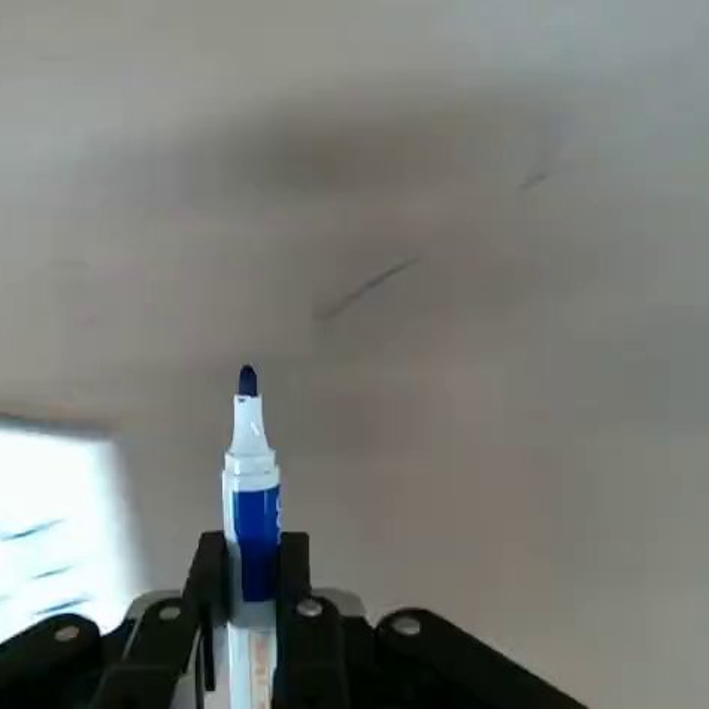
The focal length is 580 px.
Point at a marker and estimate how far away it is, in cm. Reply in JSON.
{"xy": [250, 476], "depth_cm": 14.0}
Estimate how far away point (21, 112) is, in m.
0.233
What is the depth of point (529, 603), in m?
0.264
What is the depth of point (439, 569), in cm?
27.1
